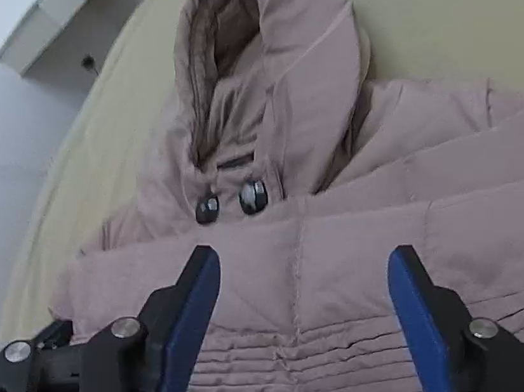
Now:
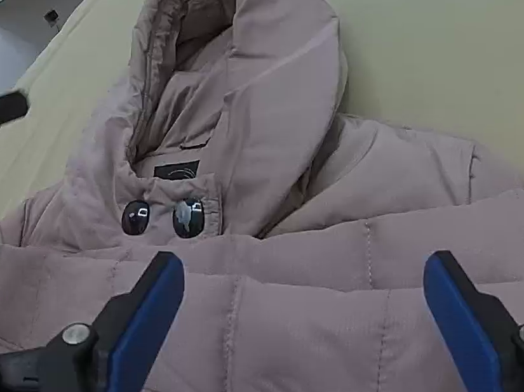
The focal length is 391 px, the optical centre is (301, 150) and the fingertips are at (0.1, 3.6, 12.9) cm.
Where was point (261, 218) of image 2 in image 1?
[315, 180]
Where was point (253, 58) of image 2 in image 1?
[283, 51]
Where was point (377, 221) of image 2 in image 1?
[413, 157]
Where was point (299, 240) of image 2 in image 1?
[349, 188]
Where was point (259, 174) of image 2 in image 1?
[306, 145]
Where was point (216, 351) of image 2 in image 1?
[285, 282]
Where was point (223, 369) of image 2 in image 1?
[291, 296]
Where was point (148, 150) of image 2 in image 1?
[209, 152]
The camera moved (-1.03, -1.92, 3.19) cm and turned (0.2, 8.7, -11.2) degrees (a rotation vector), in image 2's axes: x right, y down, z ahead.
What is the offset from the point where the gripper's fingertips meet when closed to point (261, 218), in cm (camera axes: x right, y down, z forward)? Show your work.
In image 1: (315, 180)
Lens distortion: small
With the camera's turn undone = (315, 180) rotated by (-0.2, -8.7, 11.2) degrees = (249, 178)
Parallax in y = 178 − 218 = -40 px
Pixels from centre = 178 − 150 = 28 px
Depth = (focal length × move down − pixels from centre × move ahead) ÷ parallax = (391 × (-1.92) − 28 × 3.19) ÷ (-40) = (-750.72 − 89.32) ÷ (-40) = -840.04 ÷ (-40) = 21.0 cm
Right of the camera = (x − centre x) × depth ÷ focal length = (261 − 301) × 21.0 ÷ 391 = -2.1 cm
Down from the camera = (y − centre y) × depth ÷ focal length = (218 − 150) × 21.0 ÷ 391 = 3.7 cm
Offset = (right, down, depth) − fingertips = (-2.1, 3.7, 21.0) − (0.1, 3.6, 12.9) = (-2.2, 0.1, 8.1) cm
If I closed now, would that point be between the fingertips? no
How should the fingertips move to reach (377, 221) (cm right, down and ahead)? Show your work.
In image 1: (413, 157)
Lens distortion: small
With the camera's turn undone = (413, 157) rotated by (-0.2, -8.7, 11.2) degrees = (348, 173)
Parallax in y = 173 − 221 = -48 px
Pixels from centre = 173 − 150 = 23 px
Depth = (focal length × move down − pixels from centre × move ahead) ÷ parallax = (391 × (-1.92) − 23 × 3.19) ÷ (-48) = (-750.72 − 73.37) ÷ (-48) = -824.09 ÷ (-48) = 17.2 cm
Right of the camera = (x − centre x) × depth ÷ focal length = (377 − 301) × 17.2 ÷ 391 = 3.3 cm
Down from the camera = (y − centre y) × depth ÷ focal length = (221 − 150) × 17.2 ÷ 391 = 3.1 cm
Offset = (right, down, depth) − fingertips = (3.3, 3.1, 17.2) − (0.1, 3.6, 12.9) = (3.2, -0.5, 4.3) cm
If I closed now, would that point be between the fingertips? no
